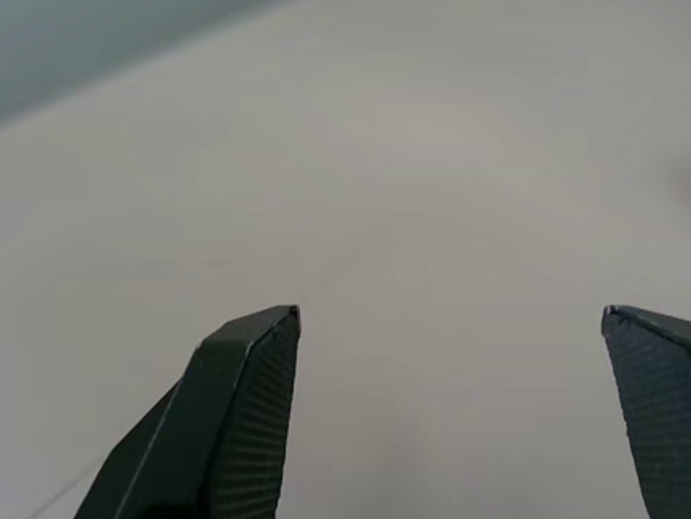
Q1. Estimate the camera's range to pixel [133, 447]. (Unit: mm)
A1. 68mm

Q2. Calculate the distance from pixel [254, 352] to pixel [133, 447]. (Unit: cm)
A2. 1.8cm

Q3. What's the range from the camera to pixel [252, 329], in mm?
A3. 85mm

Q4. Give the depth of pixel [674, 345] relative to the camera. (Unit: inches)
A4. 3.0in

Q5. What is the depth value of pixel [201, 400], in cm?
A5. 7.1cm

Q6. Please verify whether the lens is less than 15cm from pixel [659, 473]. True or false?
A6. true

